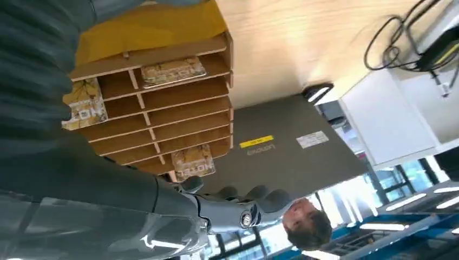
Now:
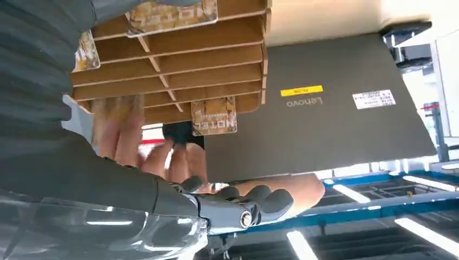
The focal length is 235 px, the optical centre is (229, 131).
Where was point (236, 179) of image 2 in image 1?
hidden
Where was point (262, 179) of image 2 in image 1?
hidden
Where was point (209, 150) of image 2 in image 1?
hidden
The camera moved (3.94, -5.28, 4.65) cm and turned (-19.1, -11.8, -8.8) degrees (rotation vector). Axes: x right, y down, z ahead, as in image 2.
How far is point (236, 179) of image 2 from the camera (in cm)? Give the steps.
Same point in image 1: hidden, so can't triangulate
Estimated depth ≈ 37.2 cm
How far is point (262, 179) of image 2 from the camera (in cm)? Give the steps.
Same point in image 1: hidden, so can't triangulate
Estimated depth ≈ 37.7 cm
